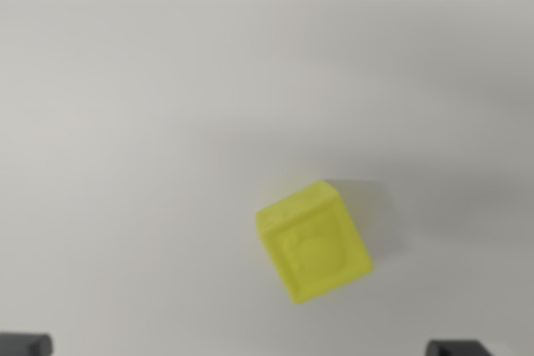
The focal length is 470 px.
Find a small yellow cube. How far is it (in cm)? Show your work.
Location: (308, 235)
Edge pixels: (290, 196), (335, 286)
Size in the image = sqrt((335 - 290)^2 + (286 - 196)^2) = 101 px
True size ≈ 6.7 cm
Distance = focal length * true size / size in the image = 470 * 6.7 / 101 = 31.2 cm
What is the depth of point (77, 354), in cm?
35.5
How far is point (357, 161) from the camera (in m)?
0.323
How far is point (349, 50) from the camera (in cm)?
30.6
